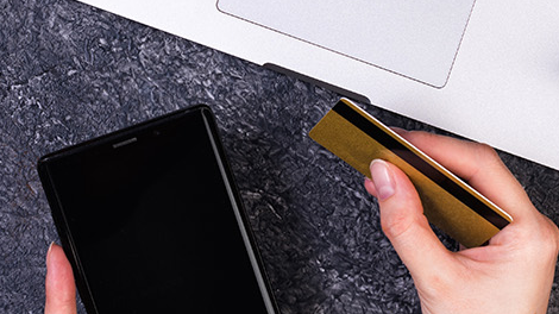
Q: How far from the camera would you say the gold credit card seen at (418, 168) is?
A: 0.43m
Q: how long is the thing, the gold credit card seen at (418, 168)
A: 0.08m
